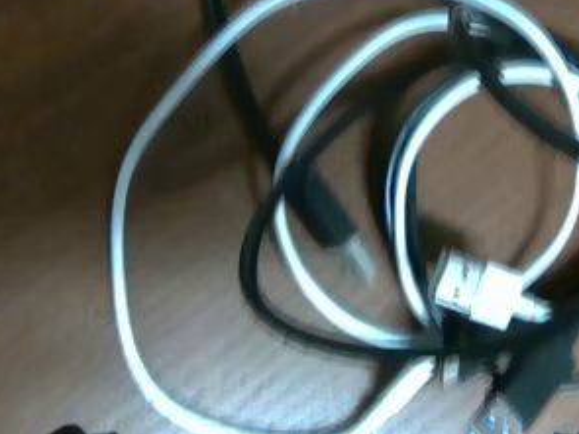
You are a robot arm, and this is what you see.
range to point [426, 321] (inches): 7.2
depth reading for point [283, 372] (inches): 7.0
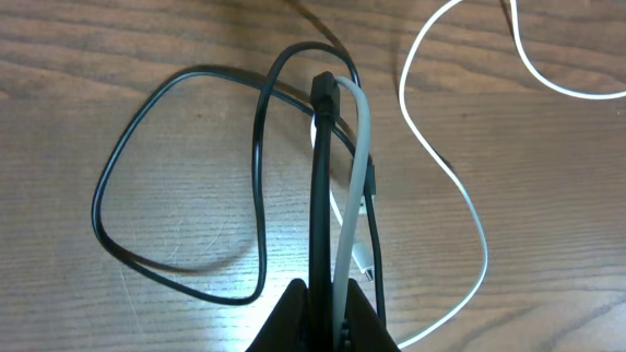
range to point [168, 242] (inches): 9.3
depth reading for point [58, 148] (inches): 8.5
